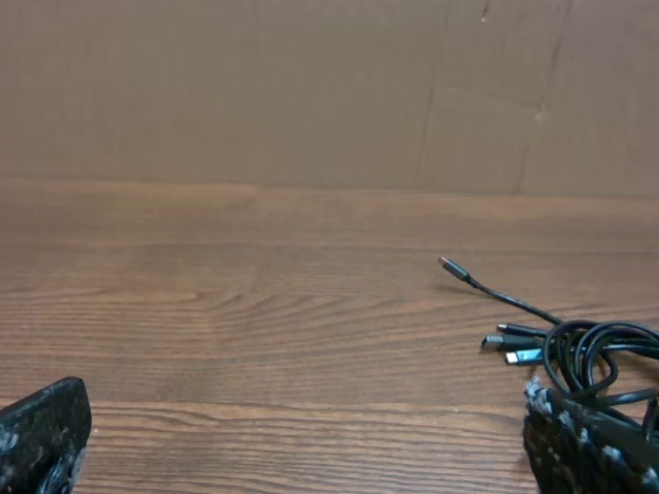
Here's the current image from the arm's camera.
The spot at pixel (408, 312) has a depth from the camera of thirty-nine centimetres.
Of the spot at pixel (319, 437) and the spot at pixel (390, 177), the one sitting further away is the spot at pixel (390, 177).
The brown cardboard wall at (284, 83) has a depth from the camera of fifty-five centimetres.
